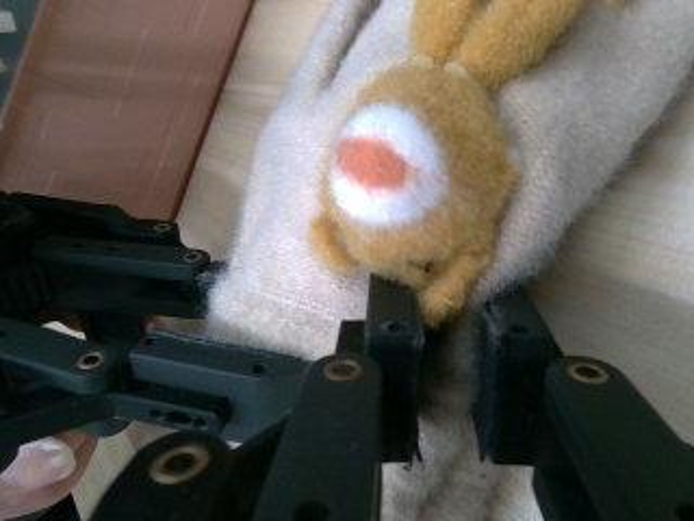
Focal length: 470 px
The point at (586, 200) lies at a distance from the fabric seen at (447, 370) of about 42 millimeters.
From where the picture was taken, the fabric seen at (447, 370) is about 87 millimeters away.
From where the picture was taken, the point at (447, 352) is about 87 millimeters away.
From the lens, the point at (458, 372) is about 87 millimeters away.
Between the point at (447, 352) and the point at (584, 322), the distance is 33 millimeters.
